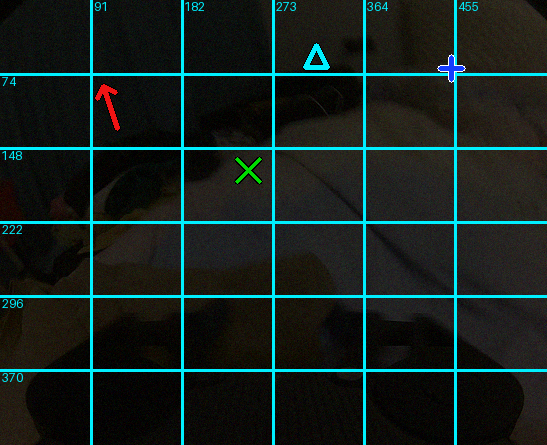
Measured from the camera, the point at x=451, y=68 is 0.377 m away.
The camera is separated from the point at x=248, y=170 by 0.247 m.
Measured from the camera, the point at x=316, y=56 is 1.193 m away.
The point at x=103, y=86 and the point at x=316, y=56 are 1.176 m apart.
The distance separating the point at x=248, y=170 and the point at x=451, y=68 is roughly 0.579 m.
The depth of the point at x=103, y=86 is 0.848 m.
